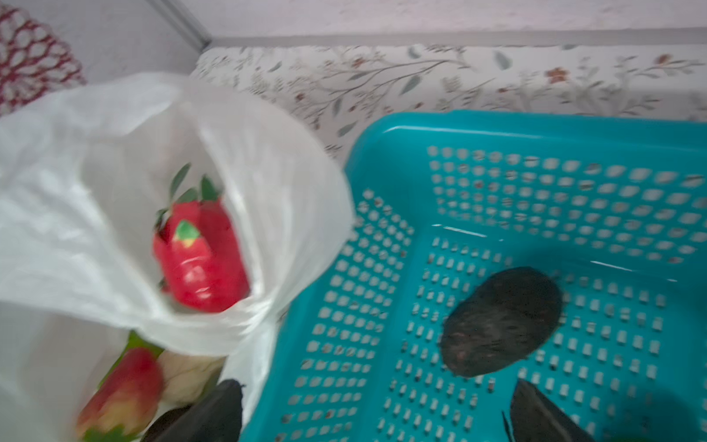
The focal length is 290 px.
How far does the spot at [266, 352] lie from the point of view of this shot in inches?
6.7
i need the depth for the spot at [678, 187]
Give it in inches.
5.5
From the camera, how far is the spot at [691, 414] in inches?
6.2
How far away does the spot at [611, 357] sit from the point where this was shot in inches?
7.3
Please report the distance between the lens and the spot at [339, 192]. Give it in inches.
7.3
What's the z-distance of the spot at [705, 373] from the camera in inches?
6.2
